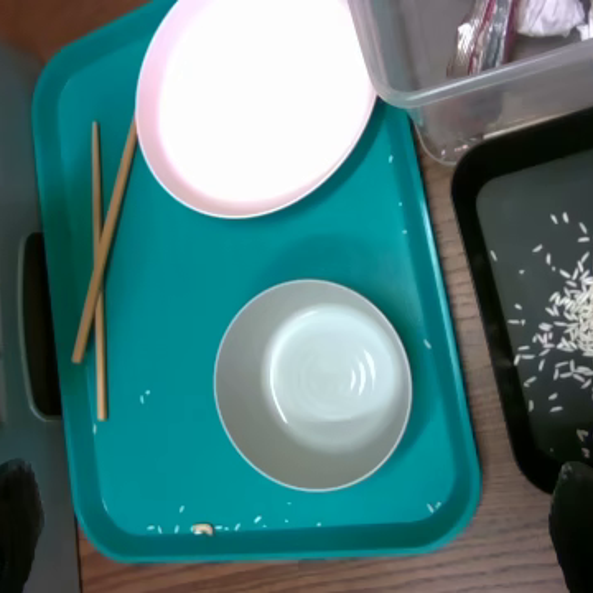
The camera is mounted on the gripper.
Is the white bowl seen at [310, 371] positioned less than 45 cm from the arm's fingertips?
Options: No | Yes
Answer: Yes
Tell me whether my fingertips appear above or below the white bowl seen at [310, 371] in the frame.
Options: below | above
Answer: below
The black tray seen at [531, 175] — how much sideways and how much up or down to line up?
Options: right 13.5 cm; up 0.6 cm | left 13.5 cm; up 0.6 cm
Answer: right 13.5 cm; up 0.6 cm
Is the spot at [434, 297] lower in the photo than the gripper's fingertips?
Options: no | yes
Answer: no
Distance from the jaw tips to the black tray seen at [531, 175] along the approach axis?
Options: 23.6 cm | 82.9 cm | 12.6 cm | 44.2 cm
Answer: 23.6 cm
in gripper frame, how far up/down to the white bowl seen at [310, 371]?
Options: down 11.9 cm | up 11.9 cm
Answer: down 11.9 cm
